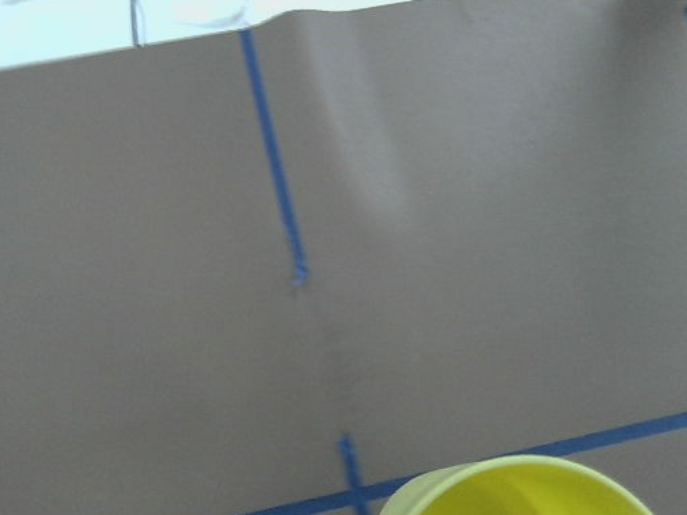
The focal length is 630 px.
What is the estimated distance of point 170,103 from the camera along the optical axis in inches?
22.00

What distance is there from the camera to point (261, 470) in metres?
0.438

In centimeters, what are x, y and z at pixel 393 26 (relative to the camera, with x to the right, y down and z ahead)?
(4.5, -21.1, 58.4)

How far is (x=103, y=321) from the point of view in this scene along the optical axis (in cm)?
48.4

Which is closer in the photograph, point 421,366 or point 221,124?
point 421,366

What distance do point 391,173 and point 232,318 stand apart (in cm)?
17.6

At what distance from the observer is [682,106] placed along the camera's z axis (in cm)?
54.1

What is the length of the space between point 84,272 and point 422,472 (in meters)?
0.302

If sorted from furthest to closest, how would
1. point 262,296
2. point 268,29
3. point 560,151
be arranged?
1. point 268,29
2. point 560,151
3. point 262,296

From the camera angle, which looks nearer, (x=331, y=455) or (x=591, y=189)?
(x=331, y=455)

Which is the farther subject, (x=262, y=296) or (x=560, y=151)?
(x=560, y=151)

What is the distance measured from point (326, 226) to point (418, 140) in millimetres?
110

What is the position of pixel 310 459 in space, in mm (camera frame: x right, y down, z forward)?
(-23, 142, 440)

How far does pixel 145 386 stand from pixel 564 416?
0.303 m

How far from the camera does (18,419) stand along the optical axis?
0.457m

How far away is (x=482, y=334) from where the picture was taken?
18.53 inches

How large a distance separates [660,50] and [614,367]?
29.4 cm

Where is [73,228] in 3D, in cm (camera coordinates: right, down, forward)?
(-22.1, -2.3, 51.5)

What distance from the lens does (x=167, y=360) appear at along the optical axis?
0.471m

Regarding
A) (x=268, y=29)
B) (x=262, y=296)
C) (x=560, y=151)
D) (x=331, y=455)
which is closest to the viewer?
(x=331, y=455)

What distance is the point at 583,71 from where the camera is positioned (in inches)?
21.95

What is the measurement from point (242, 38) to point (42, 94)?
0.186m

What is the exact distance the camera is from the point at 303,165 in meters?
0.531
